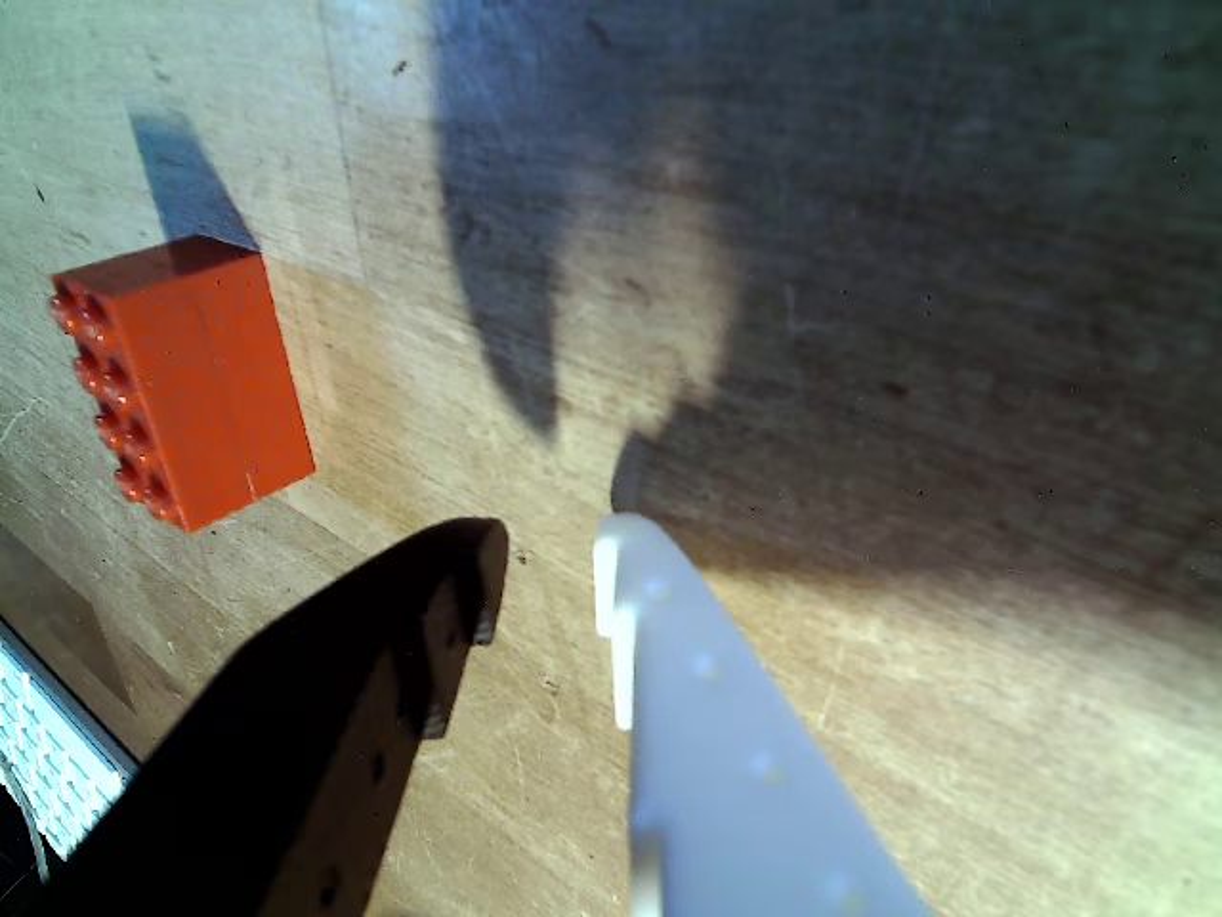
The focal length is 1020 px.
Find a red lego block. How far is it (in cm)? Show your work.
Position in the image: (182, 384)
Opposite edges: (145, 249), (233, 512)
Apparent size = √((233 - 145)² + (512 - 249)²) = 277 px
True size ≈ 4.2 cm
Distance from the camera = focal length · true size / apparent size = 1020 · 4.2 / 277 = 15.5 cm
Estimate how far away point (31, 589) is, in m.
0.38
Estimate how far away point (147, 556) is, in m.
0.26
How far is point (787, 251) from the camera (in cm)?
9.1
